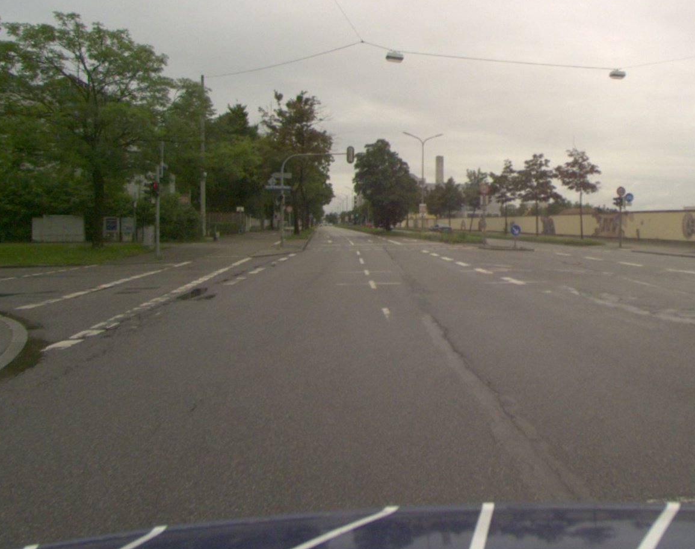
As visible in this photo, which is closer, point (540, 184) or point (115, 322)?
point (115, 322)

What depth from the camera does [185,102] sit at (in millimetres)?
26956

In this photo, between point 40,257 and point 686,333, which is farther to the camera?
point 40,257

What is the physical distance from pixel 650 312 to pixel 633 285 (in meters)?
4.13

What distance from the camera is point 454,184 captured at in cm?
7680

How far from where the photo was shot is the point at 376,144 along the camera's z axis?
6360 cm

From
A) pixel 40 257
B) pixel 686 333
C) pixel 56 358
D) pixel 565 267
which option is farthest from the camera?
pixel 40 257

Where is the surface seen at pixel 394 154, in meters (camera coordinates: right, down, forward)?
(5.92, -13.96, 63.59)

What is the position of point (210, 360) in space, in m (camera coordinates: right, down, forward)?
(-1.50, 1.01, 7.39)

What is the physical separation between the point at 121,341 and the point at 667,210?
36827 millimetres

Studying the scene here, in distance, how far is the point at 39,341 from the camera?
30.6ft

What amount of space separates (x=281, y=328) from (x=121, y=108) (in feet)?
58.6

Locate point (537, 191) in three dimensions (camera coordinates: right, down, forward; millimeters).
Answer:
(16176, -6978, 43903)

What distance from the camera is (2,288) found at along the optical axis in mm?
16657

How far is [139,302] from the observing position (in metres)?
13.0

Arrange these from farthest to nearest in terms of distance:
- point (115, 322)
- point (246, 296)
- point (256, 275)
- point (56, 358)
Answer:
point (256, 275), point (246, 296), point (115, 322), point (56, 358)

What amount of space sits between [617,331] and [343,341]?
12.7 ft

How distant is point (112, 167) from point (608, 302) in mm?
23651

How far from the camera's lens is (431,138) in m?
53.3

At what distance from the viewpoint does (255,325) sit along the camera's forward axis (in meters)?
9.61

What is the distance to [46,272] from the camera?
2159 cm

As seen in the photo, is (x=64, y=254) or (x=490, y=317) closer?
(x=490, y=317)

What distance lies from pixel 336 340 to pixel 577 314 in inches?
157
